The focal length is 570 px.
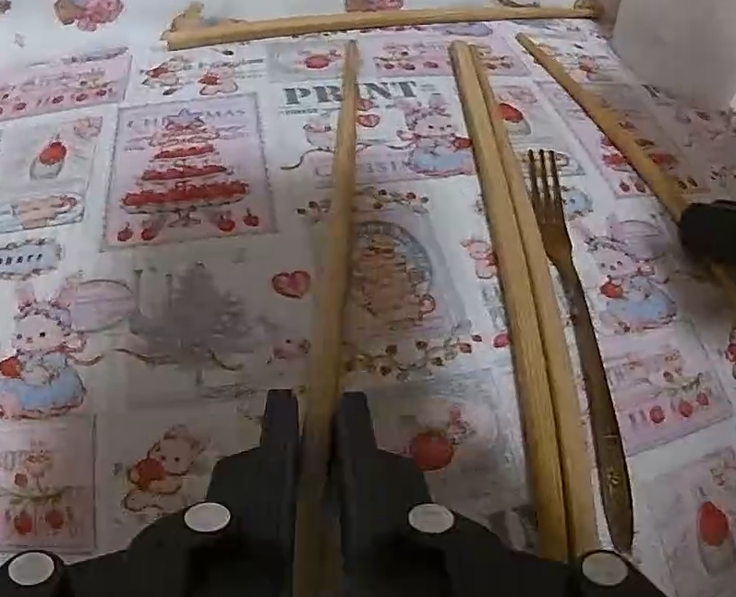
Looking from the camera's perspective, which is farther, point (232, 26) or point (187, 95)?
point (232, 26)

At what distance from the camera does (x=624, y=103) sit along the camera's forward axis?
0.232m

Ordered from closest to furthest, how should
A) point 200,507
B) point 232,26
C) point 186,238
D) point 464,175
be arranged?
1. point 200,507
2. point 186,238
3. point 464,175
4. point 232,26

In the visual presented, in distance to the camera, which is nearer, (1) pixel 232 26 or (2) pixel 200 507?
(2) pixel 200 507

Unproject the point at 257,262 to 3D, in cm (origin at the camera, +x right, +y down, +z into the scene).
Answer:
(-3.1, -1.0, 15.9)

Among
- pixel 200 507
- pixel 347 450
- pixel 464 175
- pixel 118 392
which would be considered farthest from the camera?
pixel 464 175

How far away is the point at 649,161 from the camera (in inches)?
8.15

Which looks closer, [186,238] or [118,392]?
[118,392]

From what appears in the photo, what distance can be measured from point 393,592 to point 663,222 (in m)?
0.172

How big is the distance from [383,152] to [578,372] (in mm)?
99

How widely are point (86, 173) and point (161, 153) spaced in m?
0.027

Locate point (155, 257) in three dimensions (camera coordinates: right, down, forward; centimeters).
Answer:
(-6.1, -1.1, 15.6)

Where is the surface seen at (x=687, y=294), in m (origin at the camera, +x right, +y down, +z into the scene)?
(0.108, 0.000, 0.170)

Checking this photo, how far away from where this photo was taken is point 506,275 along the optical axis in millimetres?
163

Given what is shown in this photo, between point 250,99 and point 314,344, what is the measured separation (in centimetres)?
10.9

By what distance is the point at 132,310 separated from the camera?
145 mm

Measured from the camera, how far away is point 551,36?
26.2 cm

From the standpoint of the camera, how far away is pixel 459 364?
14.7 centimetres

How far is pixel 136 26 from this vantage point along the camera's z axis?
215 millimetres

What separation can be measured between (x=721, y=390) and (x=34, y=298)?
207 mm

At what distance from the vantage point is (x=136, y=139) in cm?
18.5

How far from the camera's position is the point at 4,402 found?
0.124 m
